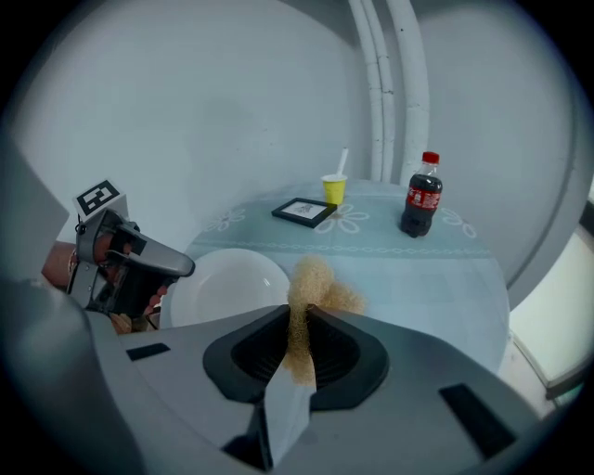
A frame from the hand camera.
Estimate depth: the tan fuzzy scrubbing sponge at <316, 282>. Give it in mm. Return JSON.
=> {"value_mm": 113}
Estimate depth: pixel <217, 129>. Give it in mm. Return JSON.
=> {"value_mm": 506}
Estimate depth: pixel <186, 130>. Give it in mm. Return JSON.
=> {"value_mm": 448}
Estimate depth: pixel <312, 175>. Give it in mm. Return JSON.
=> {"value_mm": 792}
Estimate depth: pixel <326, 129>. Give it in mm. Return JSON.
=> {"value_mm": 674}
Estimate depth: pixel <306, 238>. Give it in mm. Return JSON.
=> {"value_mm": 295}
